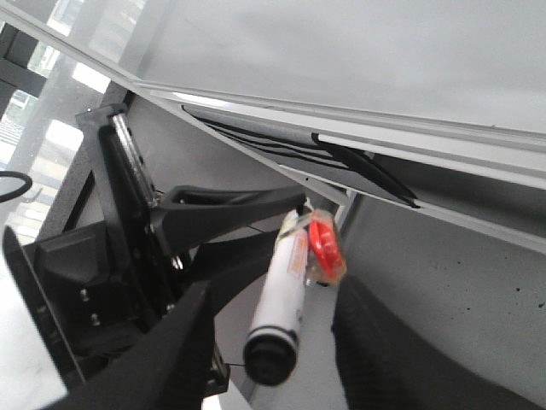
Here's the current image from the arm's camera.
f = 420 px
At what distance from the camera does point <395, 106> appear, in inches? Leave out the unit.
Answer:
11.8
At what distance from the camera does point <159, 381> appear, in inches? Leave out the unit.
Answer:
2.7
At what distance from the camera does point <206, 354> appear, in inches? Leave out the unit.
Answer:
4.0
